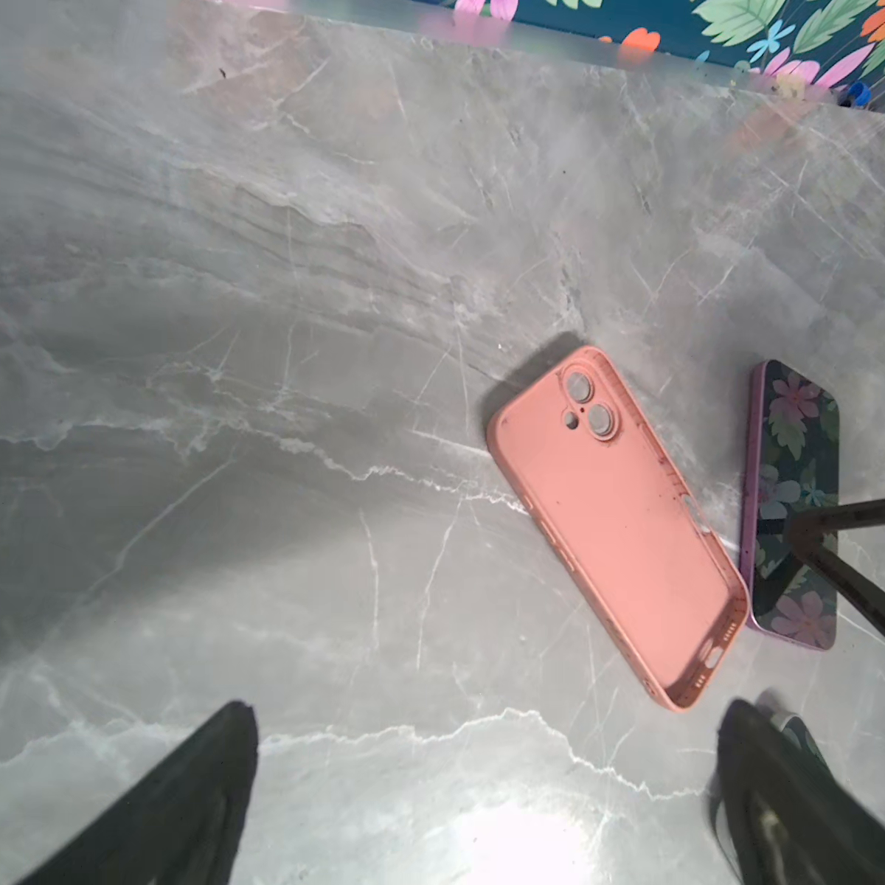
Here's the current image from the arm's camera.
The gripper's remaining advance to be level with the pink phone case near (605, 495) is 13 centimeters.
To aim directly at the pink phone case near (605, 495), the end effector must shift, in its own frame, down.
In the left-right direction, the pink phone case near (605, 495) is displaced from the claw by 6 centimeters right.
